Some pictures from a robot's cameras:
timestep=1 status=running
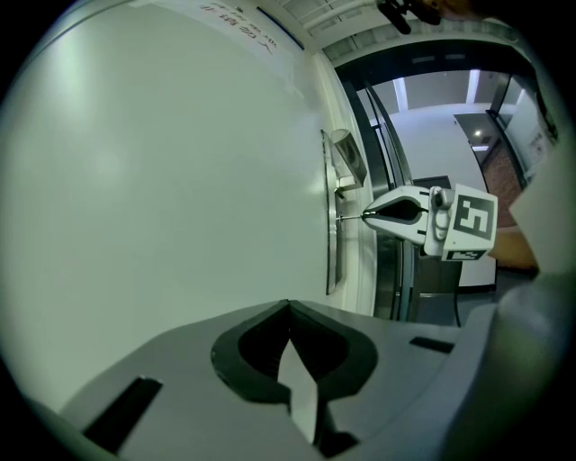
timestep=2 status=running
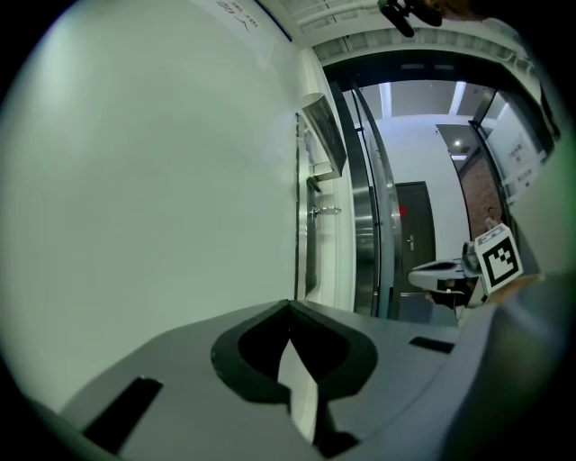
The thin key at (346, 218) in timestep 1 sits 26.0 centimeters from the camera.
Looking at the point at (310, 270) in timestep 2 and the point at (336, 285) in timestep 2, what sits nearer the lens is the point at (310, 270) in timestep 2.
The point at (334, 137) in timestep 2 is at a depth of 13.0 centimeters.
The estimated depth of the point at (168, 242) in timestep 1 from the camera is 6.8 centimeters.
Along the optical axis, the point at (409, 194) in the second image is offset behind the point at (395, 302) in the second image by 194.1 centimeters.
